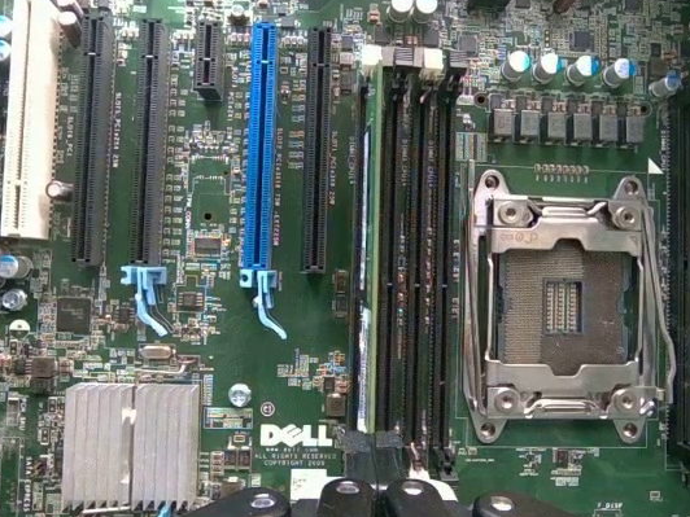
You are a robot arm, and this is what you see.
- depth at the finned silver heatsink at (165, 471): 7 in
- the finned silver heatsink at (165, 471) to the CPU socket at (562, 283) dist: 6 in
